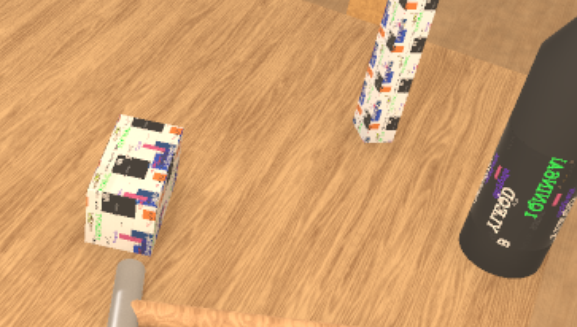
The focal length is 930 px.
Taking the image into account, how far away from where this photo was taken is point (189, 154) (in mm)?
1036

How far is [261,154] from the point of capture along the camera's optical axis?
3.474 feet

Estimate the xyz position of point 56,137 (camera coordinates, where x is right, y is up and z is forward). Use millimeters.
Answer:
(-257, 30, 1017)

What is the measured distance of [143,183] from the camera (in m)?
0.877

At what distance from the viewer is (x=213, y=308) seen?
0.863m

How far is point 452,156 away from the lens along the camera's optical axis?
1122 millimetres

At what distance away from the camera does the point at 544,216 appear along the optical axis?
36.26 inches

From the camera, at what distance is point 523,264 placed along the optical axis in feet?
3.156

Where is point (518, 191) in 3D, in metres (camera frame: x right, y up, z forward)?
(0.217, -0.027, 0.911)

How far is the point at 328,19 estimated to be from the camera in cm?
132.3

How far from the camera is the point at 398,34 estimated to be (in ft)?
3.349
